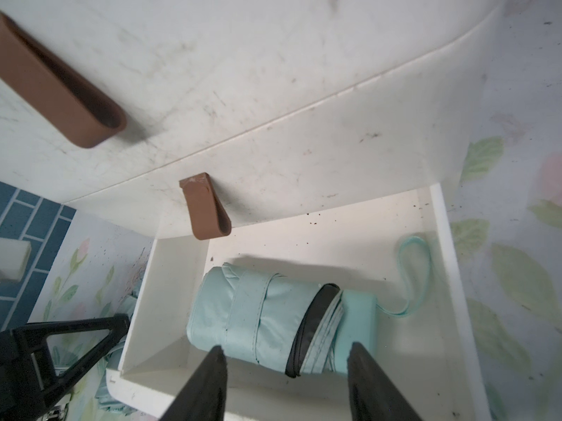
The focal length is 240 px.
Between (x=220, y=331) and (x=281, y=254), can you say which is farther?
(x=281, y=254)

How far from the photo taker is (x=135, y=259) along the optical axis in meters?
0.370

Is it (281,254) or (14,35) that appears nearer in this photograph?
(14,35)

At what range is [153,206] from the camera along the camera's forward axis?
0.167 m

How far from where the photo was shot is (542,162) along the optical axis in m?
0.176

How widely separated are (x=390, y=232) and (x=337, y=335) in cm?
9.2

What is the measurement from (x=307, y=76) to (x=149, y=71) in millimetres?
52

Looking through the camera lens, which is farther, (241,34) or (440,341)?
(440,341)

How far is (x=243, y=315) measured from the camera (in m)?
0.183

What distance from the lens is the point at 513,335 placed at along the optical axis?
5.81 inches

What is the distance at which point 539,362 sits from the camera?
0.138 m

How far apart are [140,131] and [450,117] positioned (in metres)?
0.128

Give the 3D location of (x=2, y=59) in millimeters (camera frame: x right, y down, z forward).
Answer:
(-83, -42, 72)

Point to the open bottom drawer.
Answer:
[439,255]

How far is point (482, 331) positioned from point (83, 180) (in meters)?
0.266

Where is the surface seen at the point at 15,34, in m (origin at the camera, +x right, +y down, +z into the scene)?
(-0.074, -0.045, 0.067)

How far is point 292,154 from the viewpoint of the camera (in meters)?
0.113

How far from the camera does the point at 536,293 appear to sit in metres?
0.150
